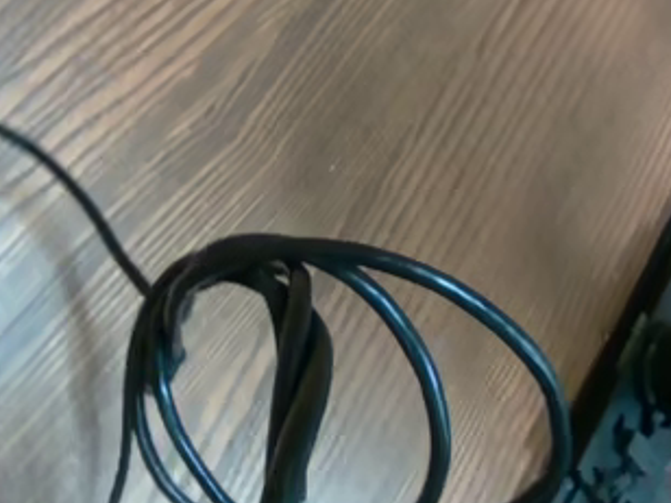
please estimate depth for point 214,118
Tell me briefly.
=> Measured from the camera, point 214,118 is 352mm away.
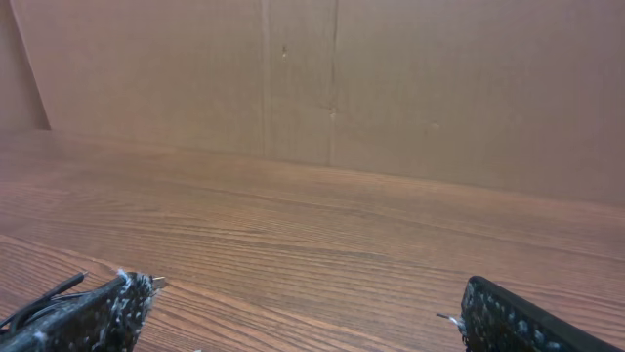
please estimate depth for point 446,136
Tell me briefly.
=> Measured from the camera, point 446,136 is 569mm away.
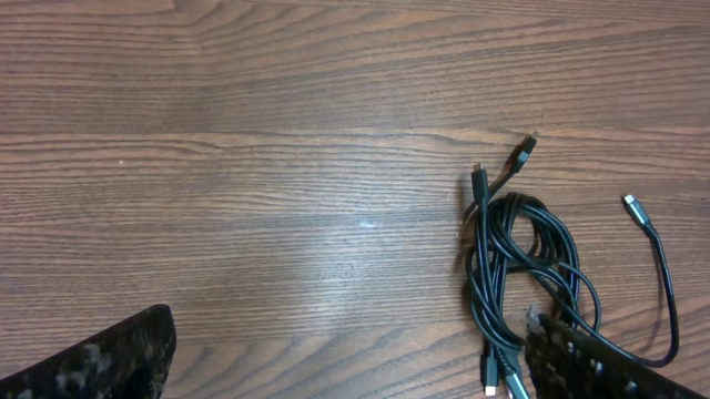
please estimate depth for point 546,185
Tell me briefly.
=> Measured from the camera, point 546,185 is 324mm away.
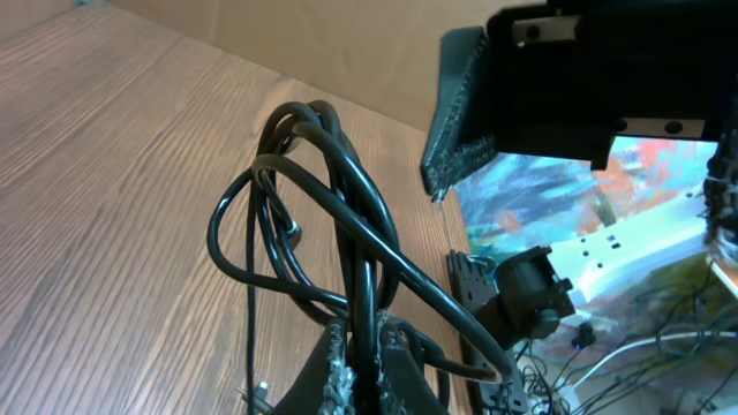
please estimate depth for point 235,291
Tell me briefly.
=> Measured from the camera, point 235,291 is 436mm away.
